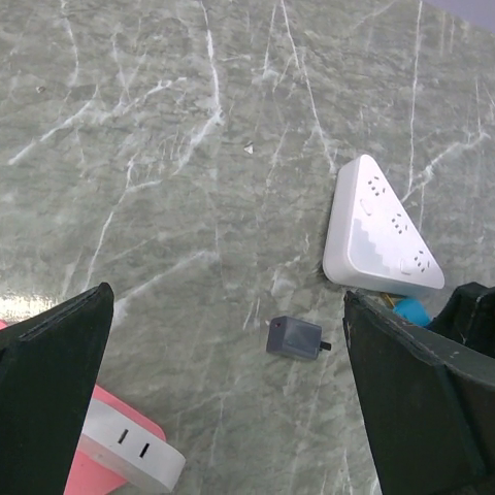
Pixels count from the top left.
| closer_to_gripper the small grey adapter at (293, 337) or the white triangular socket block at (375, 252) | the small grey adapter |
